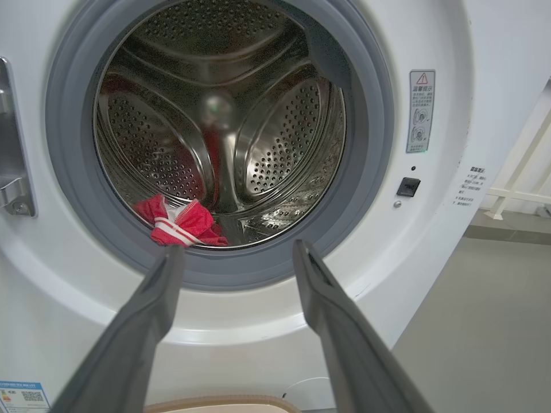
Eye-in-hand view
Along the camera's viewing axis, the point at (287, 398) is 45.8 cm out.
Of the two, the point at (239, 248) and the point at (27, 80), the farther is the point at (239, 248).
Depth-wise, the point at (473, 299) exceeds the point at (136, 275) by 66.7 cm.
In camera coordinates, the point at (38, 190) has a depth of 23.1 cm.
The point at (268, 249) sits 37.3 cm from the camera.
